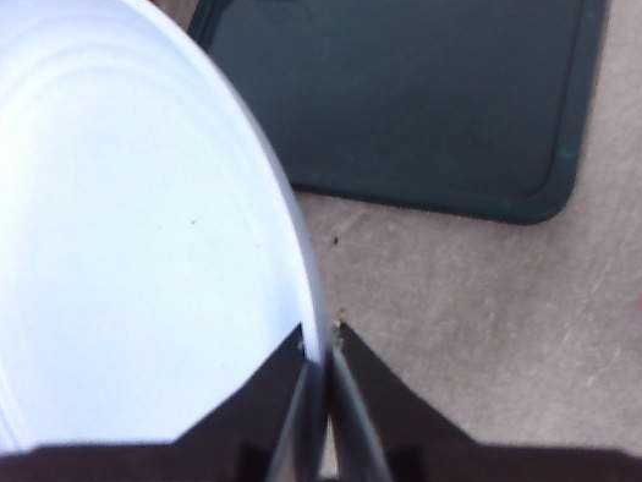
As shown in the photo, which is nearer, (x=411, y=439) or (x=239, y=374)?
(x=411, y=439)

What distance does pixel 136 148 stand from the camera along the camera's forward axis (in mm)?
162

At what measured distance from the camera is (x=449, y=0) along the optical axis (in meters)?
0.342

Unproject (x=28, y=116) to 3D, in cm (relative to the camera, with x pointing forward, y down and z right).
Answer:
(18.2, -4.1, -9.6)

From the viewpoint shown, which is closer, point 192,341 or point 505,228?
point 192,341

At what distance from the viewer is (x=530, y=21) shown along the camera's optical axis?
12.65 inches

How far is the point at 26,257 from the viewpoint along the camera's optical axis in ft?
0.650

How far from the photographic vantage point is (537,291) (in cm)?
27.8

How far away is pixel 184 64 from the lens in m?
0.138

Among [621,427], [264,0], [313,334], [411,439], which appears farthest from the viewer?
[264,0]

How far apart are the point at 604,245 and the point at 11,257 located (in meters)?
0.264

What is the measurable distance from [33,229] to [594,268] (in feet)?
0.817

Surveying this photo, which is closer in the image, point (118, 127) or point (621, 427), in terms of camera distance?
point (118, 127)

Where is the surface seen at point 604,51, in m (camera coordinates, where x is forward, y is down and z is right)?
(0.305, -0.105, 0.157)

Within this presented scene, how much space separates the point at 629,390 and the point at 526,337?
48 mm

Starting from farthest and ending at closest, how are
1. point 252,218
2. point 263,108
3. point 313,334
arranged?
point 263,108, point 252,218, point 313,334

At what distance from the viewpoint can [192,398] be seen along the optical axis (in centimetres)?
16.4

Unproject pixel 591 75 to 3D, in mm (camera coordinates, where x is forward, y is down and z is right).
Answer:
(298, -90, 146)

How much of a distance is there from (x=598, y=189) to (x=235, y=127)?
23.6cm

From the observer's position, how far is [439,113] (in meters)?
0.320

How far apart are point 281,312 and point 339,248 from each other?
0.176 m

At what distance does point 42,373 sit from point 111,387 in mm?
35

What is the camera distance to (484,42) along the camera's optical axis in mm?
326
